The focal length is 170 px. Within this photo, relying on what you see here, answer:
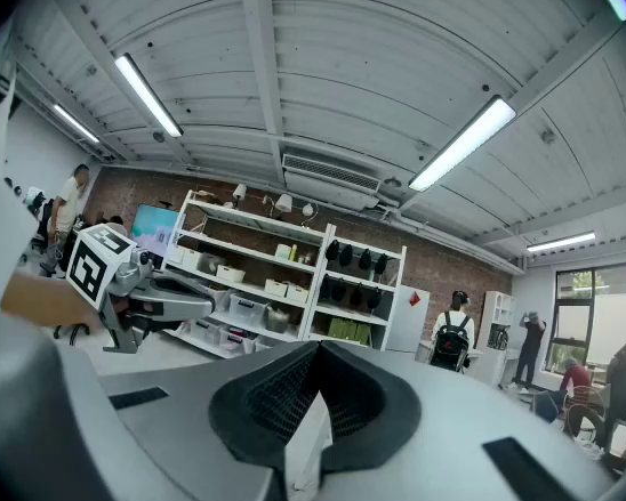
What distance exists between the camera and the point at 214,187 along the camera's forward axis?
2.959 m

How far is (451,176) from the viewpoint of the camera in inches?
68.79

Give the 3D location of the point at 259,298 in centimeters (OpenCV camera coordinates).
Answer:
(-72.4, 64.6, 225.1)

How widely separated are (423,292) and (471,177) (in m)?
1.637

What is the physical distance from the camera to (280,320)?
194.3 centimetres

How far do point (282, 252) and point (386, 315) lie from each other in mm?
1590

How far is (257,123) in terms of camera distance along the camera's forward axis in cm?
190.2

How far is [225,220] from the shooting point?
2784mm

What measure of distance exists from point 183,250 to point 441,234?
12.750 feet

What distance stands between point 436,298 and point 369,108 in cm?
317.4

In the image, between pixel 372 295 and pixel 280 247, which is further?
pixel 280 247

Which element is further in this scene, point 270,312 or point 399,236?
point 399,236

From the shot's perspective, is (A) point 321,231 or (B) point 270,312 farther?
(A) point 321,231

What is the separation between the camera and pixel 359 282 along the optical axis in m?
2.002

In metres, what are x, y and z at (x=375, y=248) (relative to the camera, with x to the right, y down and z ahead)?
(0.777, -0.033, 2.085)

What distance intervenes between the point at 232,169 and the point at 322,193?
6.652 ft

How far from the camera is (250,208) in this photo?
2.892 meters

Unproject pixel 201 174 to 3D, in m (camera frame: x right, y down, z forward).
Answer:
(-2.122, -1.470, 2.869)

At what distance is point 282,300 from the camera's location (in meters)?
1.937

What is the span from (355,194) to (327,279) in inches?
49.97

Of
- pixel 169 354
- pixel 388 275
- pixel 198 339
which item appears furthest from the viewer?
pixel 388 275

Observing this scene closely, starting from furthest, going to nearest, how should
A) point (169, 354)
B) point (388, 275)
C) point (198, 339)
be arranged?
1. point (388, 275)
2. point (198, 339)
3. point (169, 354)

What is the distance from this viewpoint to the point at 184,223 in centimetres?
234.4
